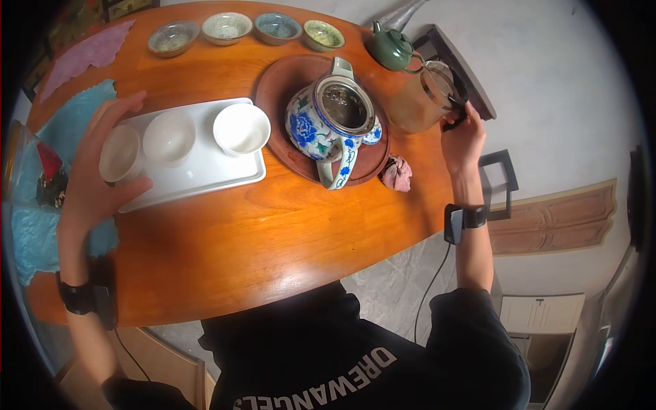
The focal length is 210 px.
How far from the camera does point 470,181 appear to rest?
286 mm

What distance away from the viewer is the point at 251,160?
0.257 meters

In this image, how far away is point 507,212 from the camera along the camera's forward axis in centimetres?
124.4

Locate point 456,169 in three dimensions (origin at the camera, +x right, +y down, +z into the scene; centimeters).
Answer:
(22.6, -4.9, 30.0)

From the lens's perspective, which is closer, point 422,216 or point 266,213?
point 266,213

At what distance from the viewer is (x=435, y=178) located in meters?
0.460

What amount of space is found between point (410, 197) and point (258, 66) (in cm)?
37.4

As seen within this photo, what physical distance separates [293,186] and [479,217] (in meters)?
0.315

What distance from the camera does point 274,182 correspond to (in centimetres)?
28.2

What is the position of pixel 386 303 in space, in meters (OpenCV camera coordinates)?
(0.427, 0.707, 1.246)

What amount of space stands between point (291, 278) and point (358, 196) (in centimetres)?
16.9

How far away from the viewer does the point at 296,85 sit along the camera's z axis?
0.297 m

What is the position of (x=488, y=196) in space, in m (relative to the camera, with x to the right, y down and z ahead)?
(1.561, -0.017, 1.529)

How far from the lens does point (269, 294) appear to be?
0.252 meters

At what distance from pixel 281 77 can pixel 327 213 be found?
0.731ft

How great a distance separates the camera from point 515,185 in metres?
1.309

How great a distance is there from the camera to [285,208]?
28.1 cm

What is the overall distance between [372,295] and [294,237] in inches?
44.98

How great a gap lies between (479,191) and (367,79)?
30.7 cm
